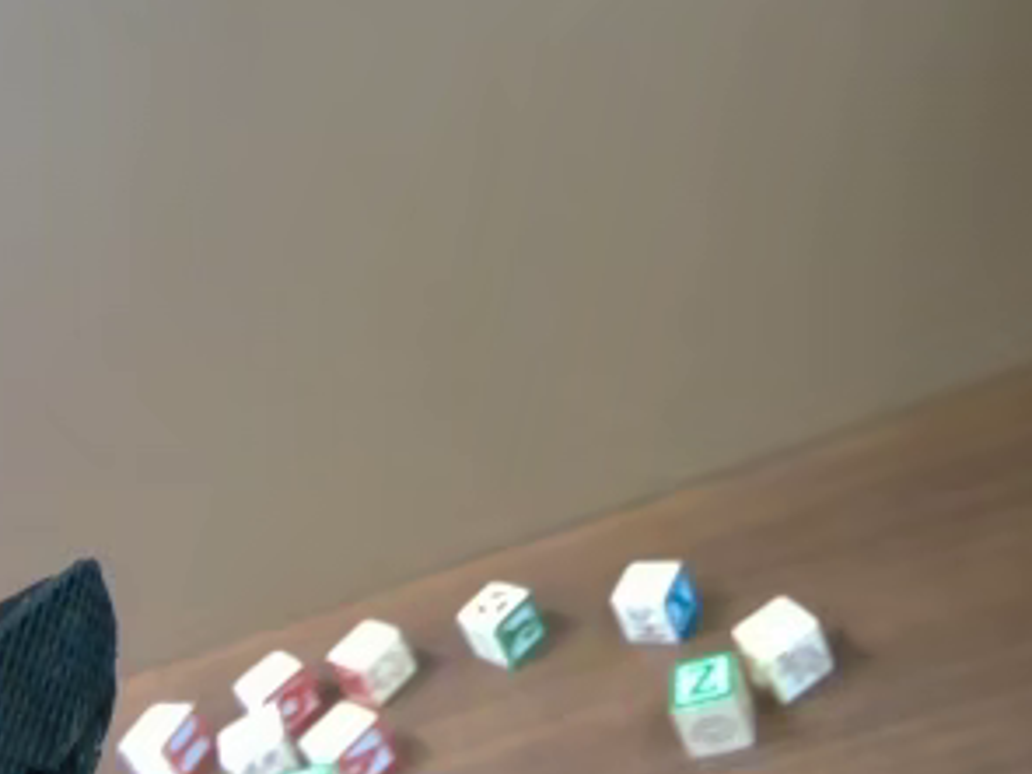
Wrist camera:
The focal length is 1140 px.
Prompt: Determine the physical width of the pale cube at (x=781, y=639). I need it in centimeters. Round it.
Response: 4 centimeters

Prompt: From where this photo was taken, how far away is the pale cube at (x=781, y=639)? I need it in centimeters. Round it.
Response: 52 centimeters

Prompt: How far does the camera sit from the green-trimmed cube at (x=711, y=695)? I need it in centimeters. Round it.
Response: 50 centimeters

